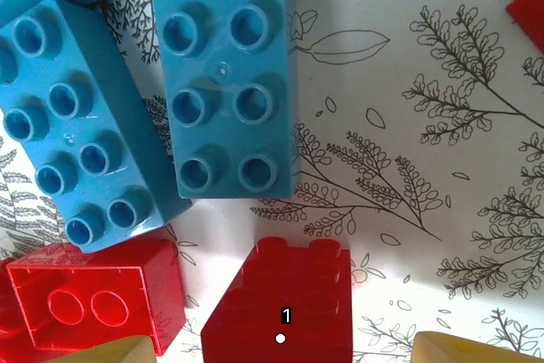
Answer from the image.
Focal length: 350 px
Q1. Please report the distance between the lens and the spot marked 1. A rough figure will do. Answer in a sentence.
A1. Its depth is about 0.07 metres.

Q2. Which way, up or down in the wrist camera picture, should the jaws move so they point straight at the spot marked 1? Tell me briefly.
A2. Up, in the image.

